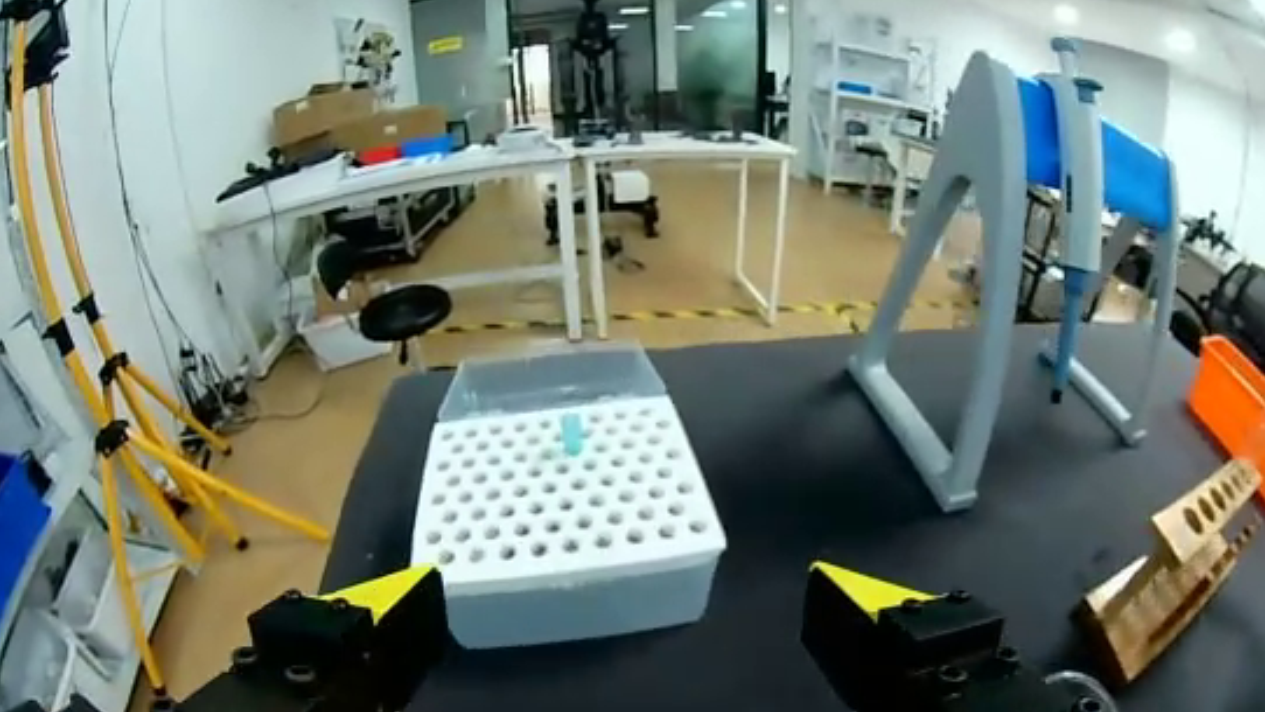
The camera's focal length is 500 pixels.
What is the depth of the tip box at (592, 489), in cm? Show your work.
Real size ≈ 13.1 cm
Opposite edges: (415, 512), (702, 476)
Apparent size = √((702 − 415)² + (512 − 476)²) = 289 px
Distance from the camera = focal length × real size ÷ apparent size = 500 × 13.1 ÷ 289 = 22.7 cm
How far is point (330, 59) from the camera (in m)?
2.592
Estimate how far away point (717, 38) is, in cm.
453.6
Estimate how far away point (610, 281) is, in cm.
241.6
